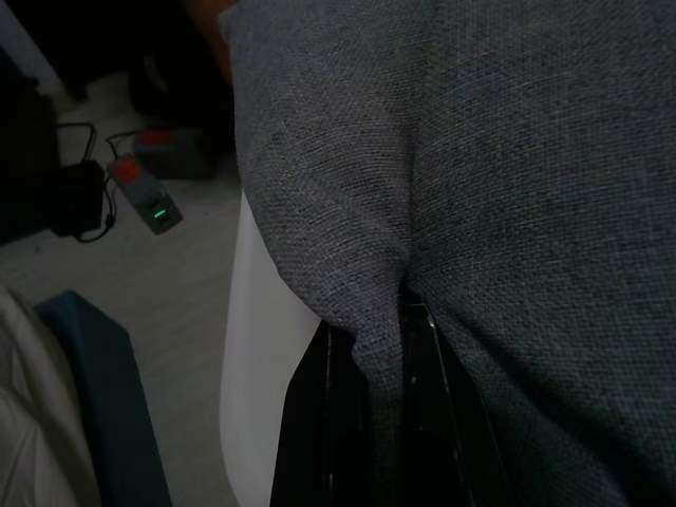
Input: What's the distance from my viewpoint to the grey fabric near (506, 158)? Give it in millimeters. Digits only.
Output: 90
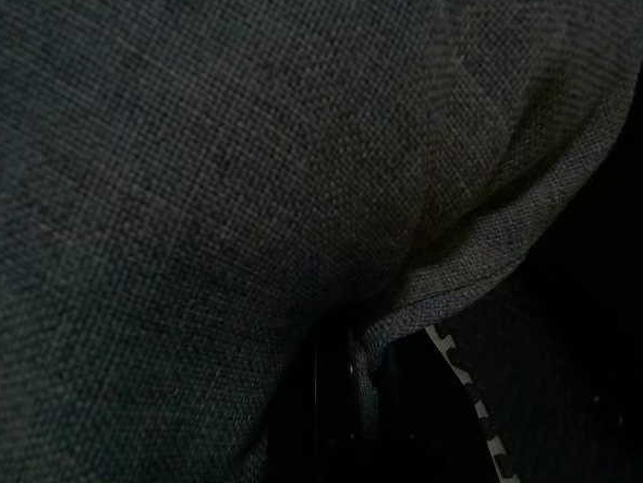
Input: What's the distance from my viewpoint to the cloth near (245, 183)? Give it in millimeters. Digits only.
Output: 54
